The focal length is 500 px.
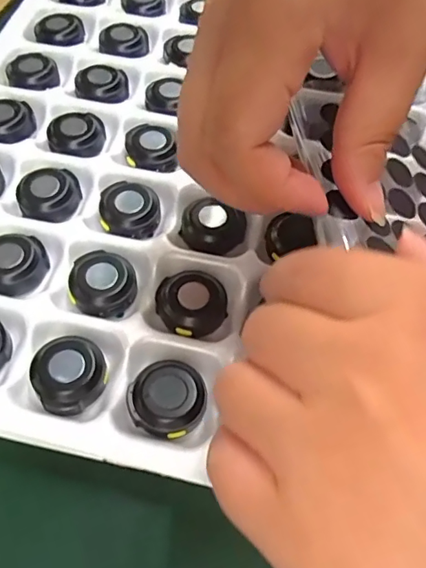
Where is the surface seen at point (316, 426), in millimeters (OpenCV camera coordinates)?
(23, 33, 110)

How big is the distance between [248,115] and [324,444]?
0.092 meters

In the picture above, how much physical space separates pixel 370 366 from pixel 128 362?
118 mm

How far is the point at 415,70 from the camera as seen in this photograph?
0.524 ft

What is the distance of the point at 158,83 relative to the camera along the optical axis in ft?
0.989

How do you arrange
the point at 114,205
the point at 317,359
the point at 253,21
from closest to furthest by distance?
the point at 317,359
the point at 253,21
the point at 114,205

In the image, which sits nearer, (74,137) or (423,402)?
(423,402)

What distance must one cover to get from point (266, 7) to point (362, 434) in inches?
4.35

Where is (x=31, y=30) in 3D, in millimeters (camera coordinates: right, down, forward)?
(-114, -156, 320)

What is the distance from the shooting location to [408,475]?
0.099 m

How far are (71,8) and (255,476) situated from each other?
0.328 metres

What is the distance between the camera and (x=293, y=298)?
13.7 centimetres

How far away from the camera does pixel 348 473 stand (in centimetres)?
10.3

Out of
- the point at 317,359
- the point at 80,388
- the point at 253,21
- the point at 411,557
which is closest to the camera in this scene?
the point at 411,557

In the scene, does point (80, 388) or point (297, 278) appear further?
point (80, 388)

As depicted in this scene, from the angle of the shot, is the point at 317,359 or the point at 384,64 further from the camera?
the point at 384,64

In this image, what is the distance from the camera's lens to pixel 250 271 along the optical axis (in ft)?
0.752

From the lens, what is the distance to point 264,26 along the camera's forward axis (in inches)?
5.43

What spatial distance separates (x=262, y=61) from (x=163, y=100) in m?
0.162

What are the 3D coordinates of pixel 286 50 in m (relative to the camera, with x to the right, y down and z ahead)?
(0.019, -0.062, 0.140)

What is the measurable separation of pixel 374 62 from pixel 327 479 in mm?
122

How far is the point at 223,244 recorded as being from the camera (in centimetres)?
24.3

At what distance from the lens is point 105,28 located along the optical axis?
1.070 feet
